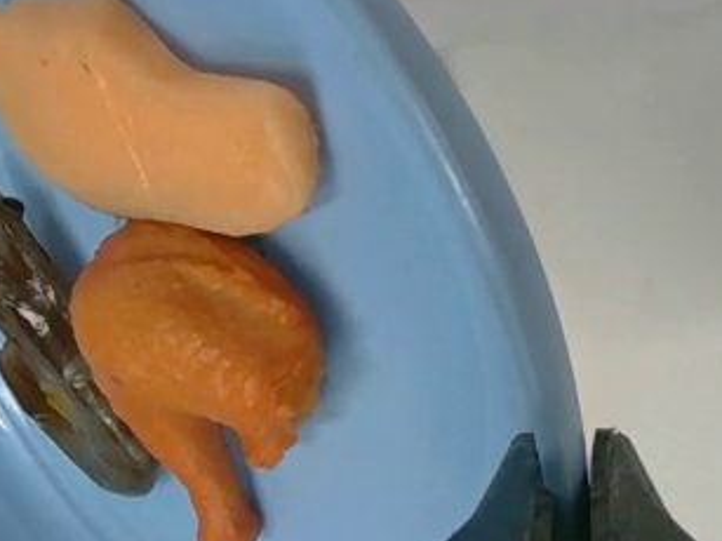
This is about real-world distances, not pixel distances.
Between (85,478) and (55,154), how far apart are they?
79mm

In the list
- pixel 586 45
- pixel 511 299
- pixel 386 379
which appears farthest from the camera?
pixel 586 45

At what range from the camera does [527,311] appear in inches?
4.67

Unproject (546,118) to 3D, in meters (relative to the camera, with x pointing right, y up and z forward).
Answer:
(0.090, 0.073, 0.487)

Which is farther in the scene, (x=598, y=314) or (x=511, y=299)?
(x=598, y=314)

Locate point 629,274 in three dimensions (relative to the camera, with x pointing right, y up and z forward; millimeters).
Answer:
(128, -1, 472)

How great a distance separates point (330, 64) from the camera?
0.145 m

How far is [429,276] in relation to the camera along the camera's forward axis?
0.147m

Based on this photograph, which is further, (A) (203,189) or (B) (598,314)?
(B) (598,314)

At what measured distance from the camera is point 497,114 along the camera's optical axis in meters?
0.511

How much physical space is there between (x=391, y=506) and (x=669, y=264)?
316 millimetres

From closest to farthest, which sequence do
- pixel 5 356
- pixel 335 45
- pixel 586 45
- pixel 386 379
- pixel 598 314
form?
pixel 335 45
pixel 386 379
pixel 5 356
pixel 586 45
pixel 598 314

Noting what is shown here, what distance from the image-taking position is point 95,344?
7.33 inches

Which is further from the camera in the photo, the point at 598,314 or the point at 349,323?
the point at 598,314

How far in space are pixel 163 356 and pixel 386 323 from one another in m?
0.040

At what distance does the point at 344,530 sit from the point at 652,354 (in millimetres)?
324

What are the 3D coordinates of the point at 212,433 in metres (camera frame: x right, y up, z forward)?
(-0.025, -0.030, 0.191)

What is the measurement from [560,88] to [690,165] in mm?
77

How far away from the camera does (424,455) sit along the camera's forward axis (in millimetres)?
162

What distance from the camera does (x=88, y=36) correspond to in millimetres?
170

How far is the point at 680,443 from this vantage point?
475mm

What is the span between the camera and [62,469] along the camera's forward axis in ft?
0.786

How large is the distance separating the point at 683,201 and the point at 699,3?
8.6 cm
